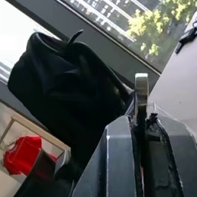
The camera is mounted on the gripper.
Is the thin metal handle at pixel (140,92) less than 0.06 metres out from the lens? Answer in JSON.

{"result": false}

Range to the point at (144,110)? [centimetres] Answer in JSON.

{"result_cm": 8.2}

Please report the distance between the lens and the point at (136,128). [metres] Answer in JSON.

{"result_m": 0.084}

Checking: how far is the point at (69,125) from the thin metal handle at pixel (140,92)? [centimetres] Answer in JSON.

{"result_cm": 84.3}

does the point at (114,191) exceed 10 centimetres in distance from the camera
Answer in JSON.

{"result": false}

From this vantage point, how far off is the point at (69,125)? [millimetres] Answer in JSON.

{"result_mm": 918}

